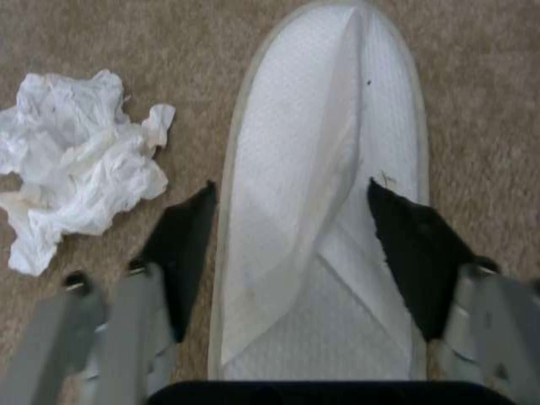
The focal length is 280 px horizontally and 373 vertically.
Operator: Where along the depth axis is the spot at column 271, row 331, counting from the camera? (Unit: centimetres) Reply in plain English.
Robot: Approximately 11.8 cm.
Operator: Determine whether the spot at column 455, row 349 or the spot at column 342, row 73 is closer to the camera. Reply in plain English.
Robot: Looks like the spot at column 455, row 349.
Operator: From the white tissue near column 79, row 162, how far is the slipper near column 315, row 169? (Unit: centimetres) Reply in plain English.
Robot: About 13.5 cm, straight-line.
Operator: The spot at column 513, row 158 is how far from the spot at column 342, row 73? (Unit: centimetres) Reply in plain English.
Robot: Around 10.7 cm, point to point.
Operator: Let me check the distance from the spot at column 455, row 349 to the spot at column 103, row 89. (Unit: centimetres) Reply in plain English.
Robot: The distance is about 22.6 cm.
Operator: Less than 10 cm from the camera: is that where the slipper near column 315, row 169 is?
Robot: no
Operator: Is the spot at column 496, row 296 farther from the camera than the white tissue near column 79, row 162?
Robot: no
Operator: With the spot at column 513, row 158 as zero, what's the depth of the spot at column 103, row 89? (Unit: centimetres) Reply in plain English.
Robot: It's 3.6 cm farther away.
